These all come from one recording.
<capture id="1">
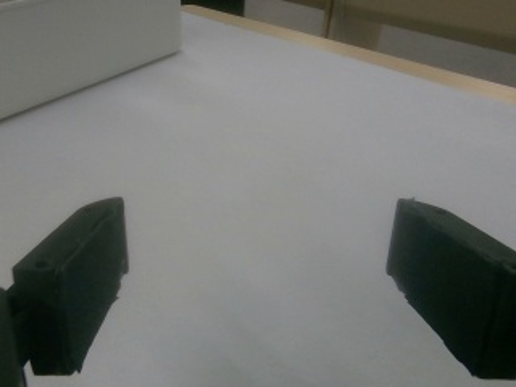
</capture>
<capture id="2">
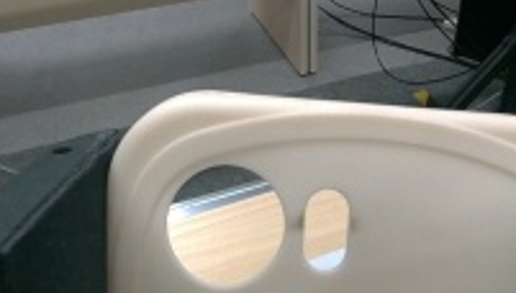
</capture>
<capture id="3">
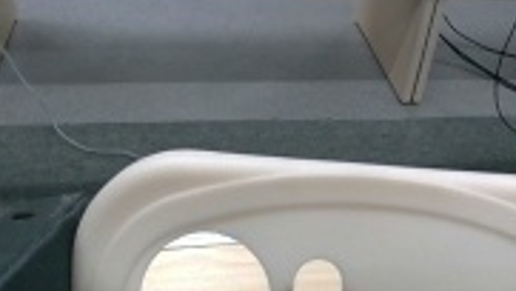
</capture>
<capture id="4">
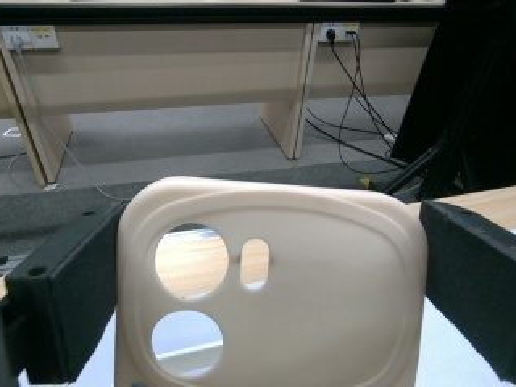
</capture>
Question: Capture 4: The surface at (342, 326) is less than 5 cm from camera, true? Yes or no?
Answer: no

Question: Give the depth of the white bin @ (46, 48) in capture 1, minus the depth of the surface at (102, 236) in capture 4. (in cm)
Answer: 22.4

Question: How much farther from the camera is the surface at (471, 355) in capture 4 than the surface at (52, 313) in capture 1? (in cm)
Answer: 25.7

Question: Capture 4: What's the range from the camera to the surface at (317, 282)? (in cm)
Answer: 9.2

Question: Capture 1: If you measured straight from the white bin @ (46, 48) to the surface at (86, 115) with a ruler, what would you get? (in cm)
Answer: 6.8

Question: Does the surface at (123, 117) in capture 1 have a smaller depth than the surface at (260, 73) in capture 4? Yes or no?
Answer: yes

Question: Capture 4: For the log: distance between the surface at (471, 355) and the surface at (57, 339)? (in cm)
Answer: 36.0

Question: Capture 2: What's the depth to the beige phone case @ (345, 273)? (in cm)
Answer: 9.1

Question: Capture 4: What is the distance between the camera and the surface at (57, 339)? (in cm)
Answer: 6.4

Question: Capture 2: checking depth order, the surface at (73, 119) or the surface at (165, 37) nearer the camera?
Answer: surface at (73, 119)

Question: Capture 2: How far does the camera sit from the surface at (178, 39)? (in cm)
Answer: 207.4

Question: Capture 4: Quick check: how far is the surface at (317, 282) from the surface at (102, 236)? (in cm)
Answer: 5.5

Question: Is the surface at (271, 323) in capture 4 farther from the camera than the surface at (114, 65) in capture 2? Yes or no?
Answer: no

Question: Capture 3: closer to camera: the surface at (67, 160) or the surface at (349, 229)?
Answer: surface at (349, 229)

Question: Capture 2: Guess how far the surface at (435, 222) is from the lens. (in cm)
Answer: 8.8

